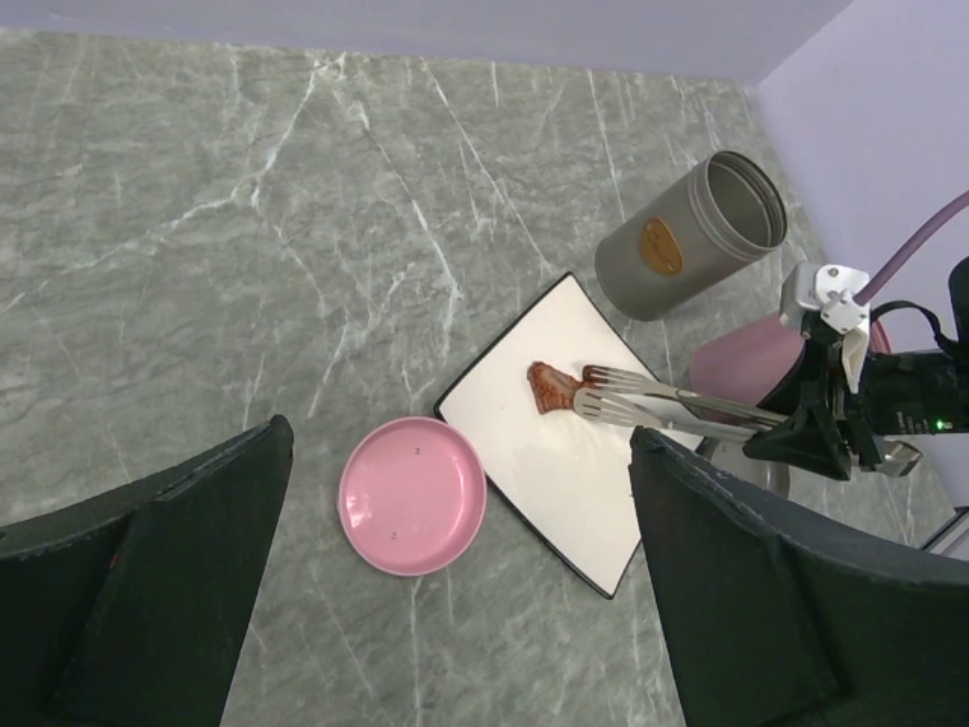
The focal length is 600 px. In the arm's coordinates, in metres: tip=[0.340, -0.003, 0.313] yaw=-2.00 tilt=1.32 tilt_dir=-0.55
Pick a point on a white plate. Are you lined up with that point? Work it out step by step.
White plate: at (556, 465)
Spot straight below the gripper: (279, 553)
Gap right in the image ≈ 0.218 m
Gap up in the image ≈ 0.086 m
Image right, in the arm's axes = (cos(yaw), sin(yaw)) = (cos(-2.00), sin(-2.00)) = (-0.416, -0.909)
Image up, in the arm's axes = (-sin(yaw), cos(yaw)) = (0.909, -0.416)
Move = gap right · image right + gap up · image up = 0.218 · (-0.416, -0.909) + 0.086 · (0.909, -0.416) = (-0.013, -0.234) m
New position = tip + move = (0.340, -0.003) + (-0.013, -0.234) = (0.327, -0.237) m
Length of the move = √((-0.013)² + (-0.234)²) = 0.234 m
Lined up (within 0.02 m)? 0.234 ≥ 0.02, so no
